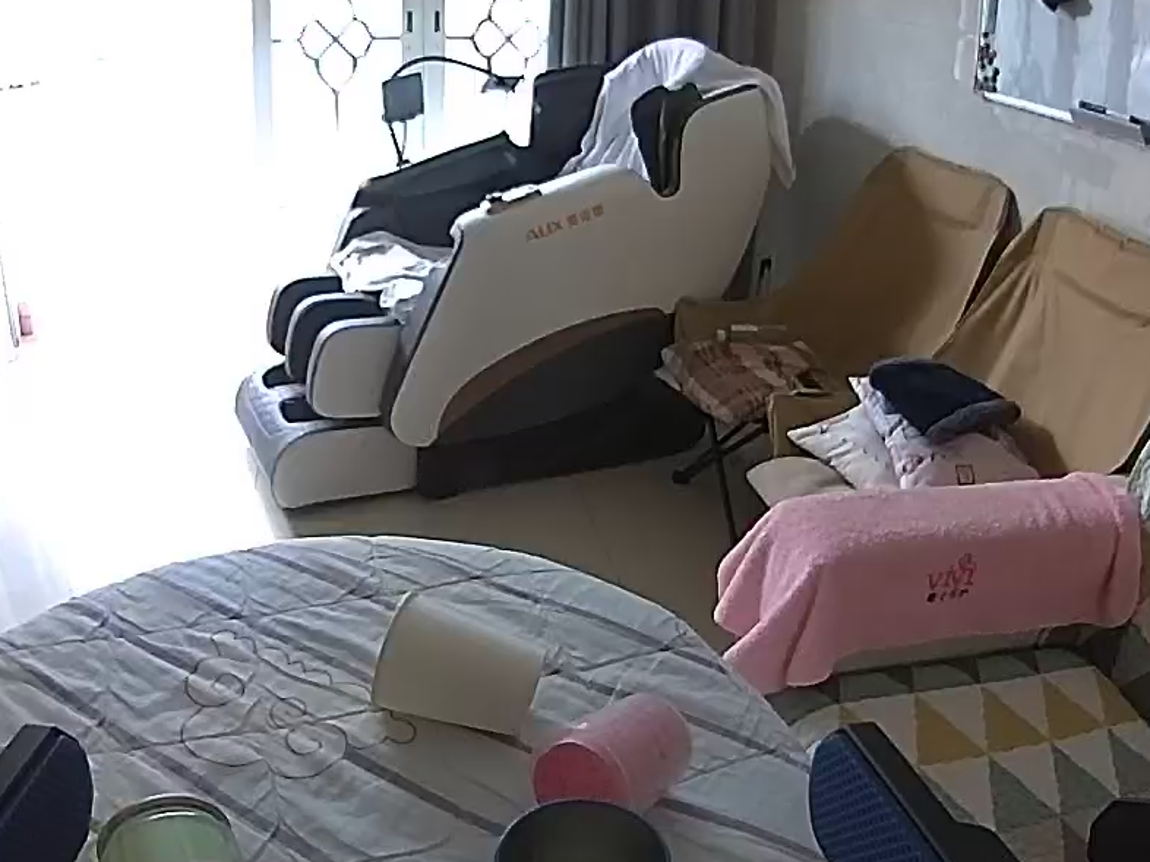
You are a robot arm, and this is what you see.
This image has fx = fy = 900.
If the white cup located at <444, 663> is nudged a bit to the left in the camera view, does the horizontal gap between it and the pink cup located at <622, 755> shrink?
A: no
B: yes
A

If the pink cup located at <622, 755> is nudged a bit to the left in the camera view, does the horizontal gap between it and the white cup located at <444, 663> shrink?
A: yes
B: no
A

